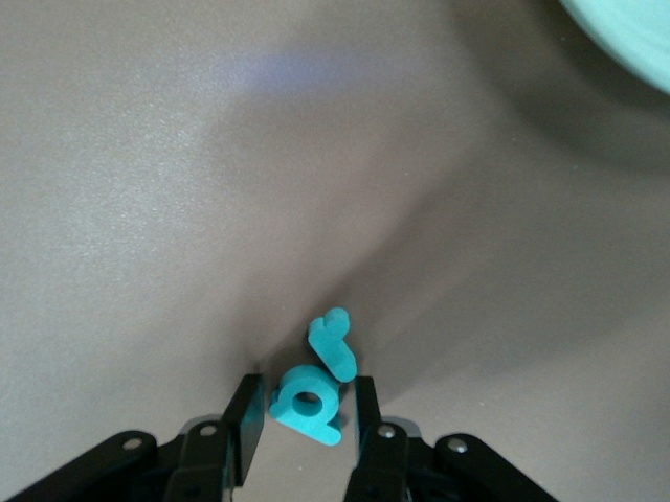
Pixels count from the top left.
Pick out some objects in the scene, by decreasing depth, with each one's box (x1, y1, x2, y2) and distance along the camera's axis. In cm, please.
1. teal toy letter: [269, 365, 341, 446]; 15.7 cm
2. teal toy letter: [308, 307, 357, 383]; 14.5 cm

